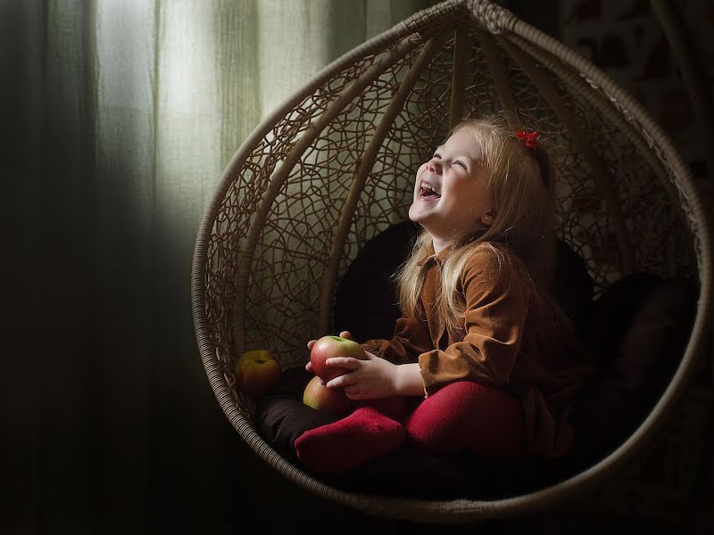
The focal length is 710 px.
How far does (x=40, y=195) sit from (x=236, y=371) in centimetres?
48

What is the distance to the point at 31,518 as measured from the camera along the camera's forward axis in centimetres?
129

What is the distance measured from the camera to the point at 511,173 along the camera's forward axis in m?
1.17

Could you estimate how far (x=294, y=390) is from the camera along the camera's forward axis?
1212 mm

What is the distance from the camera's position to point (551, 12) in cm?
162

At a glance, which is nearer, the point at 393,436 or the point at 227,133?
the point at 393,436

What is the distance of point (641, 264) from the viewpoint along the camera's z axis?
4.45ft

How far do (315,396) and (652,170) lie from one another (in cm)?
71

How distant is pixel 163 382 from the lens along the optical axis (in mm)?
1437

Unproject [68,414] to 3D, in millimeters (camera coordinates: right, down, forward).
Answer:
(-545, 277, 1330)

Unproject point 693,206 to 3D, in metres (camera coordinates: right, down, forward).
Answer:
(0.44, -0.08, 0.93)

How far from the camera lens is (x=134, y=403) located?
140cm

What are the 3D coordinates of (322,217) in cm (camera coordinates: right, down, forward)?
(-7, -10, 147)

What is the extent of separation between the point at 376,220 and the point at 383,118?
227 millimetres

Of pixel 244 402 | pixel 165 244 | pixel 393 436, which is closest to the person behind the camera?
pixel 393 436

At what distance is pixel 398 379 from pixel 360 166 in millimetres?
579

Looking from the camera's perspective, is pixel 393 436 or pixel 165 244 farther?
pixel 165 244

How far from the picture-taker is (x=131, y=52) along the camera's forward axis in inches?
53.0

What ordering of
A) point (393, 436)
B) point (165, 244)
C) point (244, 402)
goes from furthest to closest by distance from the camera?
1. point (165, 244)
2. point (244, 402)
3. point (393, 436)

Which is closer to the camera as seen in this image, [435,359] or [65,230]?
[435,359]

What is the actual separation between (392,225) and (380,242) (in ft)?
0.25

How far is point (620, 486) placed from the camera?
1.56 m

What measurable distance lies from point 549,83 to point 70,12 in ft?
2.94
